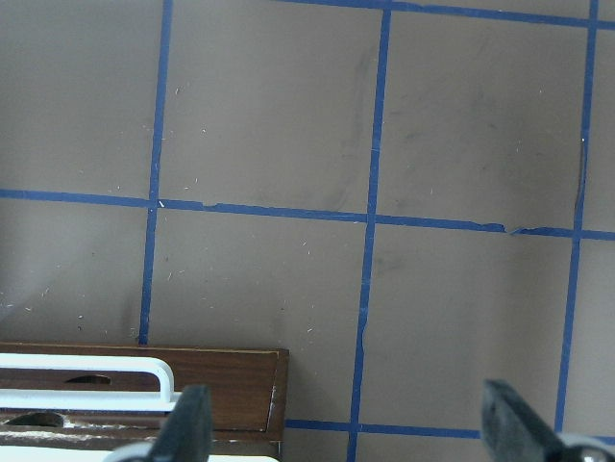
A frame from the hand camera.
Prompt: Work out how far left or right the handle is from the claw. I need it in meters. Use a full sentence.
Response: The horizontal offset in the image from the tool tip to the handle is 0.261 m left.

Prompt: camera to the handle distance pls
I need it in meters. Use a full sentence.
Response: Looking through the camera, the handle is about 0.368 m away.

